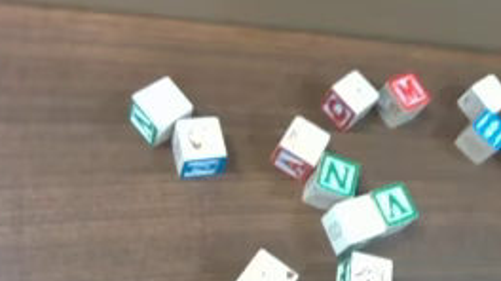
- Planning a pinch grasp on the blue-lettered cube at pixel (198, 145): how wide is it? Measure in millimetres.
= 34
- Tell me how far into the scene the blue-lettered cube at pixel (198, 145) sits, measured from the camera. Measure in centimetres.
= 41.4
